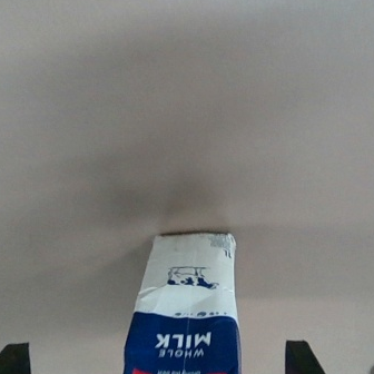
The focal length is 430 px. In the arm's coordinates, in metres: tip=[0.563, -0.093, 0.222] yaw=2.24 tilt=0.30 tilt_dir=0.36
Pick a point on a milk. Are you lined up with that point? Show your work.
Milk: pixel (183, 368)
Where the gripper would land: (194, 162)
Error right in the image ≈ 0.005 m, ignoring height (the point only appears left of the landing spot because of the viewpoint)
Error up in the image ≈ -0.061 m
Image right, in the arm's axes = (cos(yaw), sin(yaw)) = (cos(2.24), sin(2.24)) = (-0.620, 0.784)
Image up, in the arm's axes = (-sin(yaw), cos(yaw)) = (-0.784, -0.620)
Move = error right · image right + error up · image up = 0.005 · (-0.620, 0.784) + (-0.061) · (-0.784, -0.620) = (0.045, 0.042) m
Goal = tip + move = (0.563, -0.093) + (0.045, 0.042) = (0.608, -0.051) m
Length of the move = √(0.045² + 0.042²) = 0.062 m
Lined up (within 0.02 m)? 0.062 ≥ 0.02, so no
